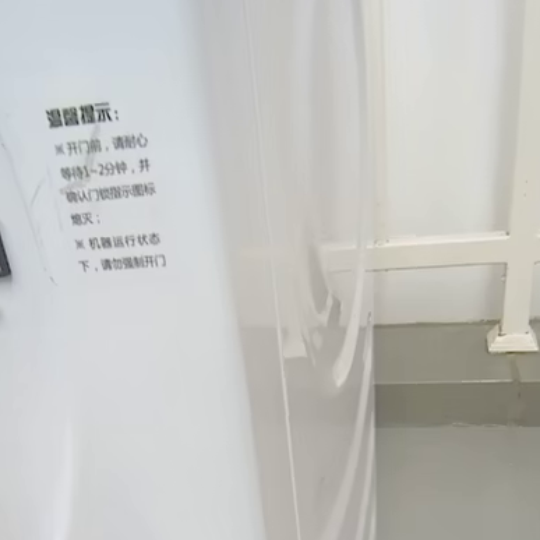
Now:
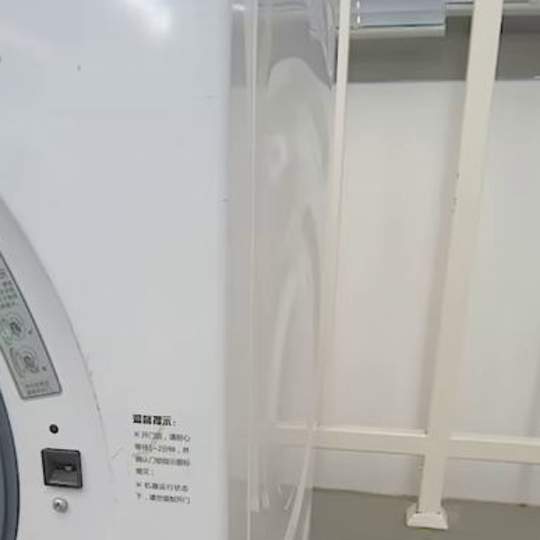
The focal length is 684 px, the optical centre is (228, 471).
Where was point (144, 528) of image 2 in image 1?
[104, 318]
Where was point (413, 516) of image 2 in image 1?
[496, 340]
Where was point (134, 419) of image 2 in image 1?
[50, 120]
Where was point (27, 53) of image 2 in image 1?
out of view
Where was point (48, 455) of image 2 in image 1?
out of view
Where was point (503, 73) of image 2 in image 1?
out of view
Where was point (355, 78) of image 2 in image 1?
out of view
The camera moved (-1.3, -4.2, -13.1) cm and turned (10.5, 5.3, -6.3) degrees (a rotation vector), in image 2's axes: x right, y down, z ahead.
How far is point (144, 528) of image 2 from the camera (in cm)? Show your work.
Same point in image 1: (104, 318)
Lens distortion: small
Corrected for the turn = (104, 318) rotated by (-10.5, -5.3, 6.3) degrees = (52, 428)
Shift in y = 428 - 528 = -100 px
Pixels from centre = 428 - 471 = -43 px
Depth = (focal length * move down - pixels from centre * move ahead) / shift = (684 * (-4.2) - (-43) * (-13.1)) / (-100) = (-2872.8 - 563.3) / (-100) = -3436.1 / (-100) = 34.4 cm
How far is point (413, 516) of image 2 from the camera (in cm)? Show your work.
Same point in image 1: (496, 340)
Lens distortion: small
Corrected for the turn = (496, 340) rotated by (-10.5, -5.3, 6.3) degrees = (428, 494)
Shift in y = 494 - 516 = -22 px
Pixels from centre = 494 - 471 = 23 px
Depth = (focal length * move down - pixels from centre * move ahead) / shift = (684 * (-4.2) - 23 * (-13.1)) / (-22) = (-2872.8 - (-301.3)) / (-22) = -2571.5 / (-22) = 116.9 cm
